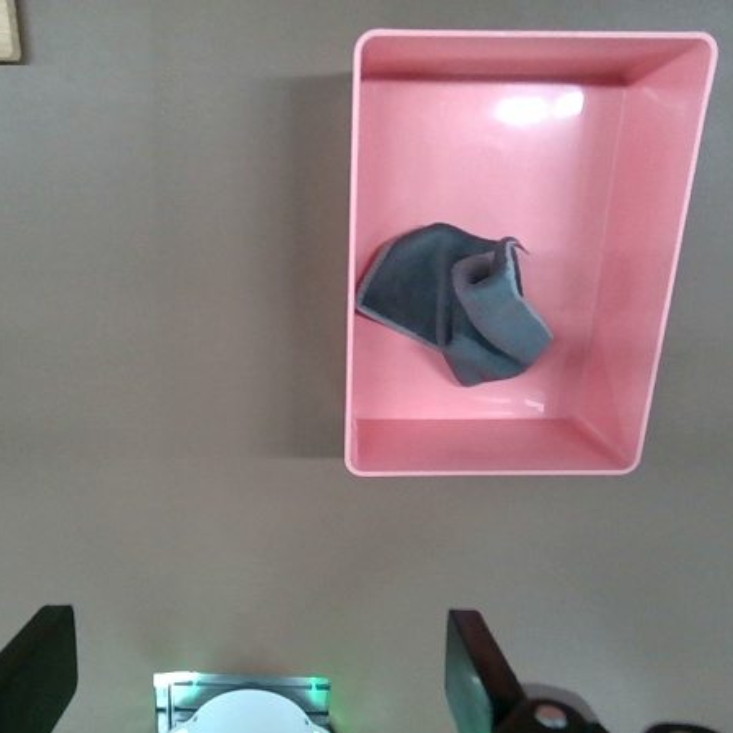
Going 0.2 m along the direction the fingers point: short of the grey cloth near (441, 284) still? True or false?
True
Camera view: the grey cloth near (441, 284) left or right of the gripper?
Right
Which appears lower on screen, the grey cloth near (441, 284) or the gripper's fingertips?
The gripper's fingertips
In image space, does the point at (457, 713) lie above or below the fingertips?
Below
